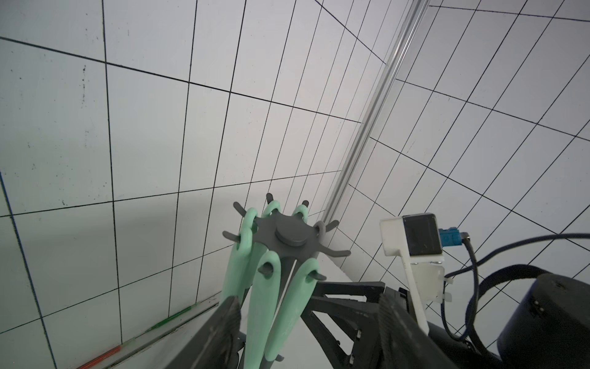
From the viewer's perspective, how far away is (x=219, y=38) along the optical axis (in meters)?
0.269

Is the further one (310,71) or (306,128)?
(306,128)

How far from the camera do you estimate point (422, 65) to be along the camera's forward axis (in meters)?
0.528

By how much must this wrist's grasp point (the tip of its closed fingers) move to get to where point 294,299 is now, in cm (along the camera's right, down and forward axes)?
(-0.8, 3.0, 6.0)

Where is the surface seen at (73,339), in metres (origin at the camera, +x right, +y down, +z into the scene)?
(-0.372, 0.229, 0.332)

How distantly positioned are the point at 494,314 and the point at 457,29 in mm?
635

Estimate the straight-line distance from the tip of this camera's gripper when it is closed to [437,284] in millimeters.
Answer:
135

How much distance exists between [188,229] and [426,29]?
69.3cm

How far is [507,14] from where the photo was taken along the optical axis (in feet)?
1.387

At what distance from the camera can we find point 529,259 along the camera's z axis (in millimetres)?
446

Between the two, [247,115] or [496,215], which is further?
[496,215]

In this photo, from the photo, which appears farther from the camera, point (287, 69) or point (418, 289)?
point (287, 69)

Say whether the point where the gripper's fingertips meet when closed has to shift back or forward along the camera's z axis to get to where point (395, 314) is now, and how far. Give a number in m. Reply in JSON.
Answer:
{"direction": "back", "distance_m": 0.018}

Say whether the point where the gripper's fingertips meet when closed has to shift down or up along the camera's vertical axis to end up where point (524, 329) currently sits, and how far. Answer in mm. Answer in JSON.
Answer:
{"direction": "down", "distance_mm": 40}

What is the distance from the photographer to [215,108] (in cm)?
31.1

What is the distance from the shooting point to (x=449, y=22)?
48.5cm

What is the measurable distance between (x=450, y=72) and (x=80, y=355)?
0.906 metres

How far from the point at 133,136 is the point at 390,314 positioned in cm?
32.2

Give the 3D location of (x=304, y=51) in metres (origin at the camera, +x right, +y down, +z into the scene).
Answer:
(-0.001, -0.222, 0.367)

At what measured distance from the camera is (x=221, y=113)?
320mm

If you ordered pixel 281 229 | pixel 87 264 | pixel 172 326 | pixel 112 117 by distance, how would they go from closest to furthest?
pixel 281 229 → pixel 112 117 → pixel 87 264 → pixel 172 326

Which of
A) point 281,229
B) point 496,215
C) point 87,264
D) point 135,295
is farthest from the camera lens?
point 496,215

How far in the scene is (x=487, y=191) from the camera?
47.6cm

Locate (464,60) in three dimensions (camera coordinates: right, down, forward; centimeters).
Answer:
(36.5, -26.9, 47.4)

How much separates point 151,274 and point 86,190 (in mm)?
196

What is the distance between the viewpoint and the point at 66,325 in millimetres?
315

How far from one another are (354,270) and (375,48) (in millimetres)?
633
